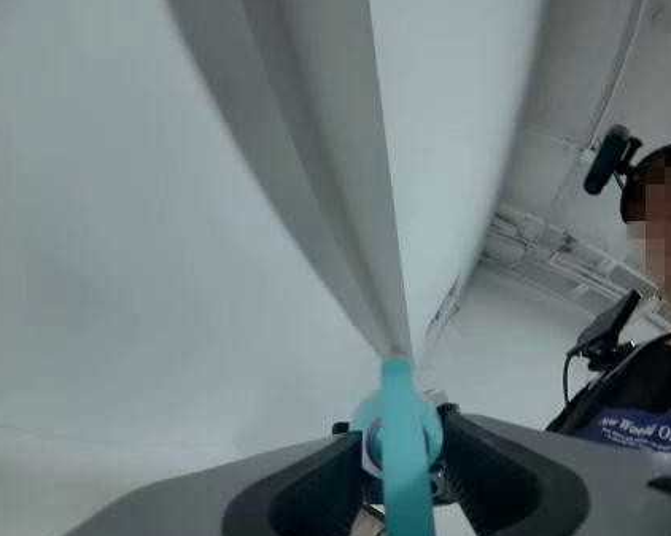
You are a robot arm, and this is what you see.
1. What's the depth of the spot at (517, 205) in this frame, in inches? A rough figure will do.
70
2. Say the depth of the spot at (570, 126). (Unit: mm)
1005
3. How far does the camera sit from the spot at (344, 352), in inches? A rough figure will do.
39
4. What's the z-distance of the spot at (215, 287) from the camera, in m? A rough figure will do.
0.44
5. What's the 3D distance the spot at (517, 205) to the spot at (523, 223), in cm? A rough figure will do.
19
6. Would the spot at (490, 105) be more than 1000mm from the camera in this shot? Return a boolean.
False
